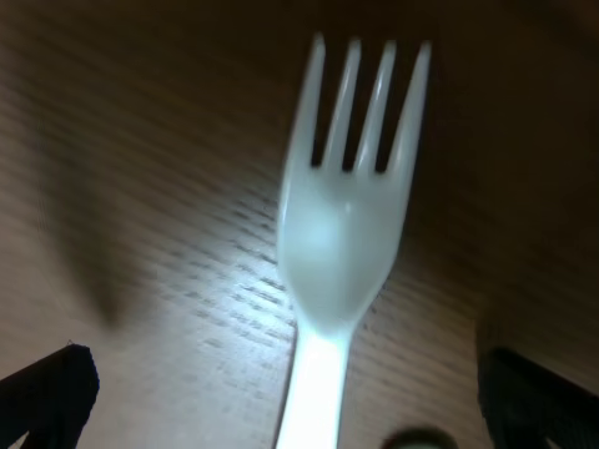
Operator: Work out how far the gripper fingertips are from the white fork. Report lengths in centimetres. Reply in plain English.
Robot: The straight-line distance between the gripper tips and the white fork is 3.5 cm.
